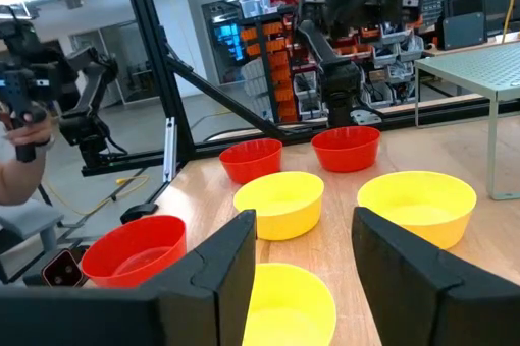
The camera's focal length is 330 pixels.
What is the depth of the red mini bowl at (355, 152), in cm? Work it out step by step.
Physical size ~ 10.1 cm
Edge pixels: (314, 149), (376, 149)
Size in pixels = 376 - 314 = 62 px
Distance from the camera = focal length * physical size / size in pixels = 330 * 10.1 / 62 = 53.8 cm
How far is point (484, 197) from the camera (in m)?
0.407
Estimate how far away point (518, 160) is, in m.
0.475
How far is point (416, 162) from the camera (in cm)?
53.4
